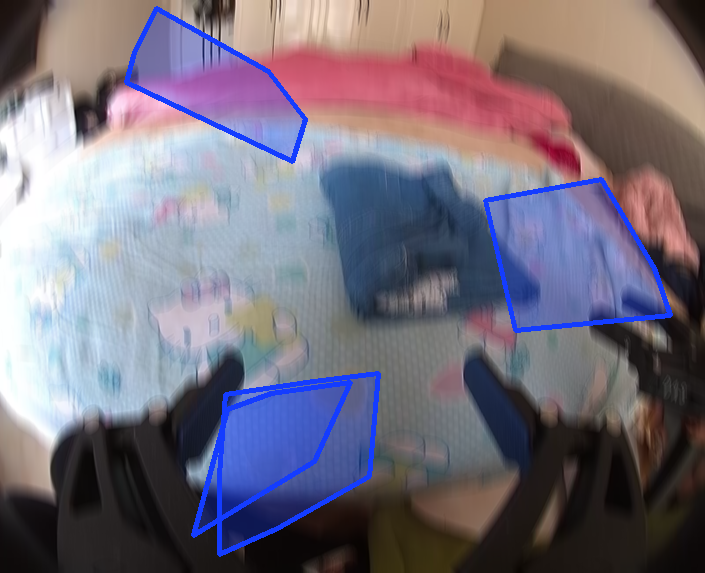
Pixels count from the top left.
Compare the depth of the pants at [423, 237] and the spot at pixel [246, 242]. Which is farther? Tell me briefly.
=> The spot at pixel [246, 242] is the farther one.
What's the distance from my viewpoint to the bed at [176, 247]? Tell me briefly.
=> 23 centimeters, roughly.
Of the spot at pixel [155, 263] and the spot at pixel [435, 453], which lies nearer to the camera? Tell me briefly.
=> The spot at pixel [435, 453] is closer to the camera.
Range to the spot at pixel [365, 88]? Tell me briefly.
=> 66 centimeters or so.
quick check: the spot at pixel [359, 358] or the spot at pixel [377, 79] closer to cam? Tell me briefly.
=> It looks like the spot at pixel [359, 358] is nearer.
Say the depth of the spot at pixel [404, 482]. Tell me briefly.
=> 15 centimeters or so.
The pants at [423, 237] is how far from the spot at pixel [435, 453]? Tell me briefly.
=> That's roughly 16 centimeters.
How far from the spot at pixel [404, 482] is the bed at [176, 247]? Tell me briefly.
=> Around 29 centimeters.
